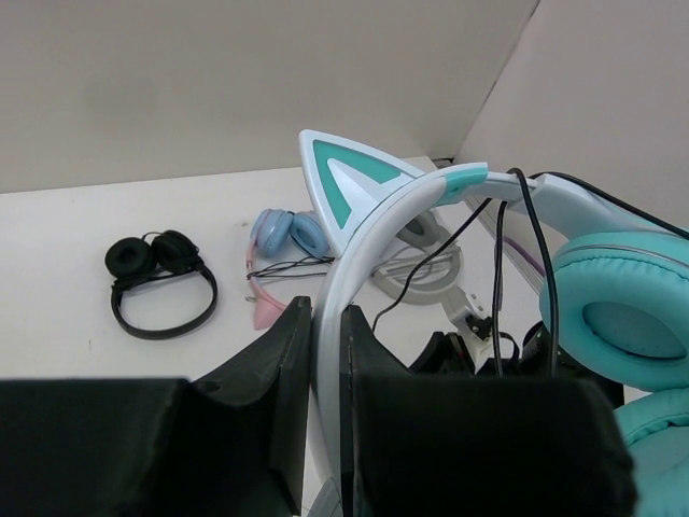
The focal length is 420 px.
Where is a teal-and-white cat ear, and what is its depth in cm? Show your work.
Pixel: (350, 177)
Edge pixels: (300, 133), (374, 208)
Apparent size = sqrt((374 - 300)^2 + (208 - 133)^2) = 105 px
Real size: about 4.1 cm
Distance = focal length * real size / apparent size = 420 * 4.1 / 105 = 16.4 cm
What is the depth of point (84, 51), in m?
0.579
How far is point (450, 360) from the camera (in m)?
0.437
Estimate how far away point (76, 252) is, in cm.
66.0
